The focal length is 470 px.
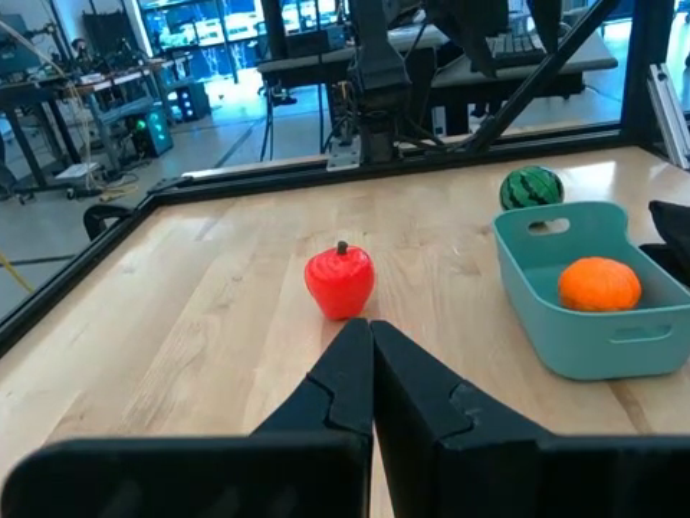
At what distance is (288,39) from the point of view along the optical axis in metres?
1.14

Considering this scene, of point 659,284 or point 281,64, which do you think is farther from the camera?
point 281,64

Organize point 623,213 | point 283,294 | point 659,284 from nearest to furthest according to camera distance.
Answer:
point 659,284
point 623,213
point 283,294

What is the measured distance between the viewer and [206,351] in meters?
0.38

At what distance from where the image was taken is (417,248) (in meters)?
0.48

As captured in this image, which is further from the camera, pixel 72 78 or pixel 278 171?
pixel 72 78

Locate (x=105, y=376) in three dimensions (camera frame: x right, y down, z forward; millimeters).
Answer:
(-196, 96, 372)

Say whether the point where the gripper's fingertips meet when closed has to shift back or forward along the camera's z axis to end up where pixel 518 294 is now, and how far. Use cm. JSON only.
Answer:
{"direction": "forward", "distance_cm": 21.0}

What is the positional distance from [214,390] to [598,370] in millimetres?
256

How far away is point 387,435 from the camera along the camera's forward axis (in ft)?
0.28

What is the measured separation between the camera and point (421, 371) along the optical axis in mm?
78

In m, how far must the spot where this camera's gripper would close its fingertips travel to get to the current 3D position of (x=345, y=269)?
0.26

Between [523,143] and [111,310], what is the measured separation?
585 millimetres

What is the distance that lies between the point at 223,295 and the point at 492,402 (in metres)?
0.42

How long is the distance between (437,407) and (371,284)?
322 millimetres

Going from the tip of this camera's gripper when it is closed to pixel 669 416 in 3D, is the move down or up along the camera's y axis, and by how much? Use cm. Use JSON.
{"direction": "down", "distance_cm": 6.7}

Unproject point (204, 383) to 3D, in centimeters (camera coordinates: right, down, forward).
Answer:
(-10.6, 9.4, 34.6)

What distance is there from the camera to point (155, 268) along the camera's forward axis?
0.54 m

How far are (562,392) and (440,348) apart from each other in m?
0.09

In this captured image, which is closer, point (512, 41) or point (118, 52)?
point (512, 41)

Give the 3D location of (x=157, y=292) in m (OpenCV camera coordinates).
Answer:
(-0.199, 0.036, 0.487)

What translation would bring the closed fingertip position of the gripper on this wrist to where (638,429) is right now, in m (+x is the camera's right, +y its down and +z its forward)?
(0.153, 0.073, 0.146)

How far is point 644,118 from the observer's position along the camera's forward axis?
2.092ft

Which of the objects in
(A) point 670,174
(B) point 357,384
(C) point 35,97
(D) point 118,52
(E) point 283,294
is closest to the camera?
(B) point 357,384

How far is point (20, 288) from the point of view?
2.52m

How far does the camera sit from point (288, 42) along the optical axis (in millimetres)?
1145

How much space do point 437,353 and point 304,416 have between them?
286 millimetres
